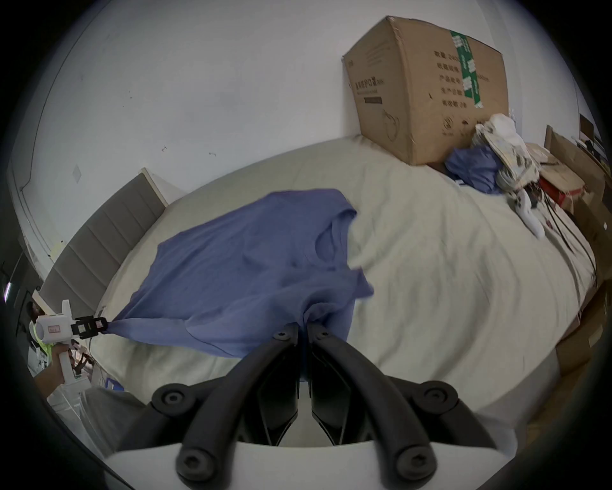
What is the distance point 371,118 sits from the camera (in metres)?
0.678

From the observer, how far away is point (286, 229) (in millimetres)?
373

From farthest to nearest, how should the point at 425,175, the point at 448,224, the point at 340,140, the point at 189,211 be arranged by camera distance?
the point at 340,140 > the point at 189,211 > the point at 425,175 > the point at 448,224

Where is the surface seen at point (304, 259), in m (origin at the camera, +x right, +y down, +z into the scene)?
(-0.003, 0.024, 0.302)

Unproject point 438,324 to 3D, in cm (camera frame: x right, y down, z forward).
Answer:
(16.6, 9.9, 17.5)

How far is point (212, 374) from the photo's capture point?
198 mm

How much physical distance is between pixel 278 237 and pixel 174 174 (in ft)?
4.021

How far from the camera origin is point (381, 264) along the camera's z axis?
0.876ft

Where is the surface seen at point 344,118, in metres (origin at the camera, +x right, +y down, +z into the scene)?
(0.222, -0.742, 0.881)

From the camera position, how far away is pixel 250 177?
79.4 cm

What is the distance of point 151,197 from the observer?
0.994 metres

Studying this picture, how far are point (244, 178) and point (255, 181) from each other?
0.140 m

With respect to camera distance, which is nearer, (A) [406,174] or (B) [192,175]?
(A) [406,174]

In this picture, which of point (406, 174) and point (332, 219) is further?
point (406, 174)

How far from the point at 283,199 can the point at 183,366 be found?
43.1 cm

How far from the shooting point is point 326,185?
50.6cm

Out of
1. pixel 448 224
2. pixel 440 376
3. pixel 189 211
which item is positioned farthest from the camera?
pixel 189 211

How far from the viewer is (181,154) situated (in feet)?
3.086

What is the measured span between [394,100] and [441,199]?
37.2cm

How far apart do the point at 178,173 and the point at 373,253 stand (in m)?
1.374

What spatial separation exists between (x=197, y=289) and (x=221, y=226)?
193mm

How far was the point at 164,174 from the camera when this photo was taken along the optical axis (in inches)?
39.86
